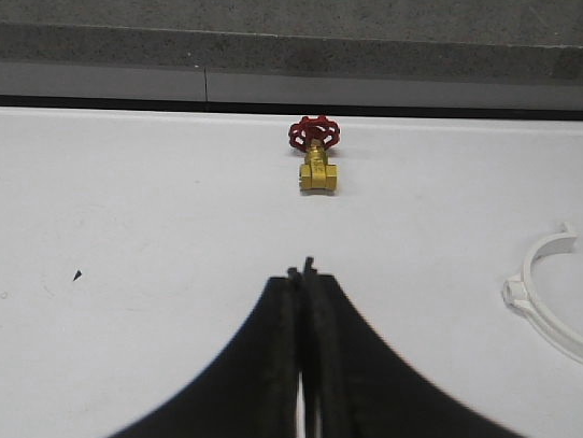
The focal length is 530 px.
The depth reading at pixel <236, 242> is 45 cm.
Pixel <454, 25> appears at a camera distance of 56 cm.
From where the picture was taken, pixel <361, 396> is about 7 cm away.
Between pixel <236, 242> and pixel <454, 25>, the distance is 34 cm.
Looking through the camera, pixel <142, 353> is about 38 cm away.
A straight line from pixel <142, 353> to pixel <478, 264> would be 28 cm long.
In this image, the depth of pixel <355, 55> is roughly 55 cm.
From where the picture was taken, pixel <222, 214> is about 48 cm away.
